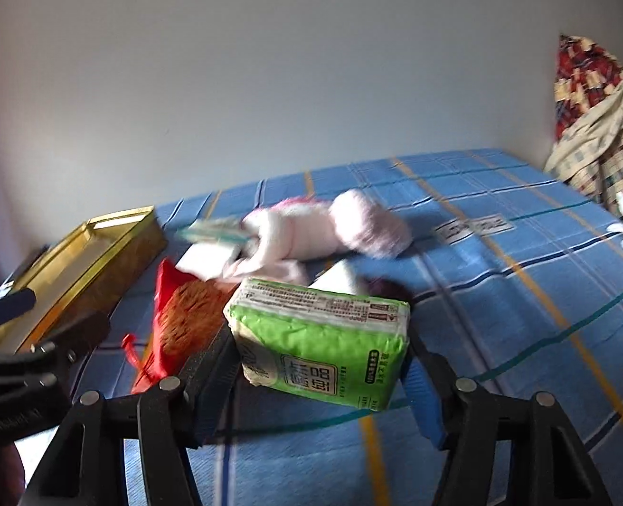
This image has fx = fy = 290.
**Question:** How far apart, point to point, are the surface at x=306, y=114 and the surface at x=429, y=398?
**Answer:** around 18.6 in

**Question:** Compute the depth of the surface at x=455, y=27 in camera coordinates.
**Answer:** around 14.5 in

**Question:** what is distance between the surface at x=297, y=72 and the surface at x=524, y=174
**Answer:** around 16.1 in

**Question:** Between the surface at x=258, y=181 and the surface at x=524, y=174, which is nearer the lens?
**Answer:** the surface at x=524, y=174

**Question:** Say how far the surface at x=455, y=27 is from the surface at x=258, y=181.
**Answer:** around 19.0 in

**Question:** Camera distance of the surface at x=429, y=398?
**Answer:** around 2.8 in

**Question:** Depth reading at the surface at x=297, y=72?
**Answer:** around 16.3 in

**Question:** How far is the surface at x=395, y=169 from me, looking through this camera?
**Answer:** around 17.5 in

